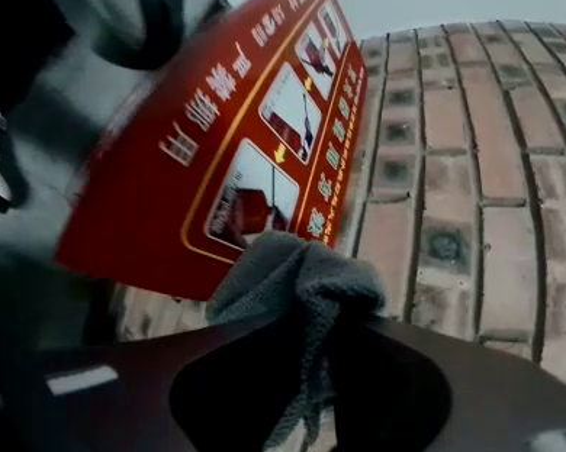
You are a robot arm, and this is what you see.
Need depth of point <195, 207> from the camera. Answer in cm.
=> Around 10.6 cm.
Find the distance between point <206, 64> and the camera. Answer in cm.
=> It's 9.9 cm away.
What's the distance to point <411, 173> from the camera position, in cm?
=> Close to 21.3 cm.
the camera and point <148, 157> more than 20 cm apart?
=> No.
